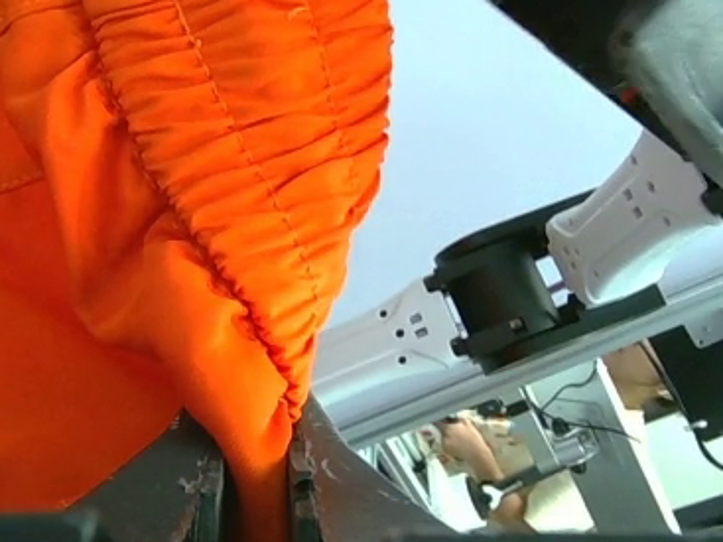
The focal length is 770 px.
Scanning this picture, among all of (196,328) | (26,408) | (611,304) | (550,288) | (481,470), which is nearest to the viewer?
(196,328)

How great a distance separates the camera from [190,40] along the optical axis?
0.12 m

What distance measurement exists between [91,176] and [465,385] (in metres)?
0.71

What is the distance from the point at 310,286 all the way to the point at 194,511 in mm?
45

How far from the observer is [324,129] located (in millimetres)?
120

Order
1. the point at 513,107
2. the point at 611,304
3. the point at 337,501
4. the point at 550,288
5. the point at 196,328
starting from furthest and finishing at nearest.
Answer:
the point at 513,107
the point at 550,288
the point at 611,304
the point at 196,328
the point at 337,501

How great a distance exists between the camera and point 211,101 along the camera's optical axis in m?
0.12

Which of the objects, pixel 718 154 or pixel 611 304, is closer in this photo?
pixel 718 154

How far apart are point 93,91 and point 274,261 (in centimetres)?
3.9

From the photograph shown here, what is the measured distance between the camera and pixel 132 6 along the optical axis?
0.381 feet

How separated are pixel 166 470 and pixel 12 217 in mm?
81

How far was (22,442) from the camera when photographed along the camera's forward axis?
140 millimetres

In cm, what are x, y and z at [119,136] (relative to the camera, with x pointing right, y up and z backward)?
(-3.8, 2.1, -11.6)

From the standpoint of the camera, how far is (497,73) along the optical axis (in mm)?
784

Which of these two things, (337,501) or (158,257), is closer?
(337,501)

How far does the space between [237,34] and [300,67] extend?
0.01 m

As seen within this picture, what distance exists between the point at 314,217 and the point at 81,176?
0.04 m

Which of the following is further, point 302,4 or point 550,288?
point 550,288

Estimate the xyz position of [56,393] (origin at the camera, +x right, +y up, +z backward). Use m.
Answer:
(-0.059, -0.024, -0.142)

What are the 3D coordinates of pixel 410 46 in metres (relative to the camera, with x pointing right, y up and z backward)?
(0.046, 0.219, -0.761)

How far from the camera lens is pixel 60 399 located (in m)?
0.14

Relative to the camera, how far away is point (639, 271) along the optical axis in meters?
0.47

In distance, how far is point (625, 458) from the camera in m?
1.12
